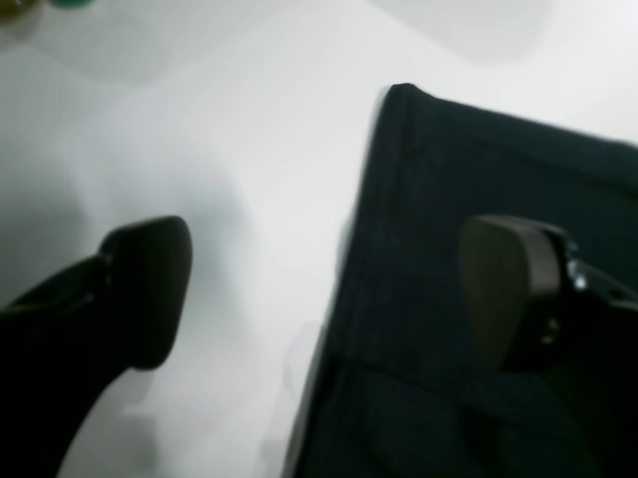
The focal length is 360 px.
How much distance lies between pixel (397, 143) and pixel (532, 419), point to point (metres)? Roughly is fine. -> 0.19 metres
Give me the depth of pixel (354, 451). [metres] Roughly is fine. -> 0.20 metres
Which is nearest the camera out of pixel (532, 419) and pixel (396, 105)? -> pixel (532, 419)
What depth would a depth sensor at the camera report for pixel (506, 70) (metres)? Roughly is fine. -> 0.27 metres
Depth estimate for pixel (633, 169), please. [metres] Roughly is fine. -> 0.23 metres
